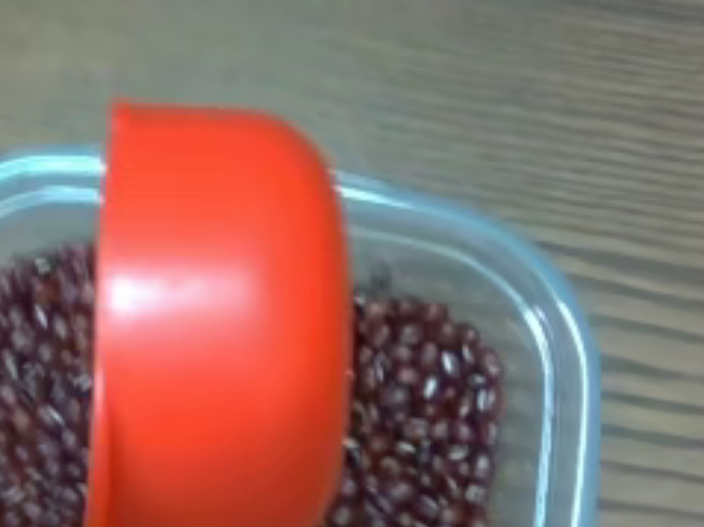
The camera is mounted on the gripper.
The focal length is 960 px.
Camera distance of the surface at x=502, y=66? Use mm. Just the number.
318
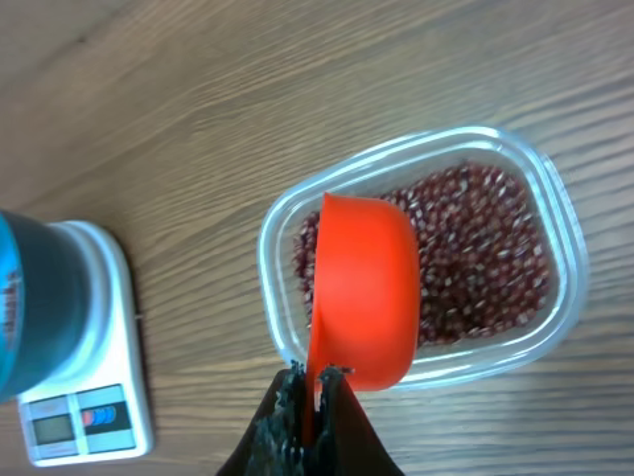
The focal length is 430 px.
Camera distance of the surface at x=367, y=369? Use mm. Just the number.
115
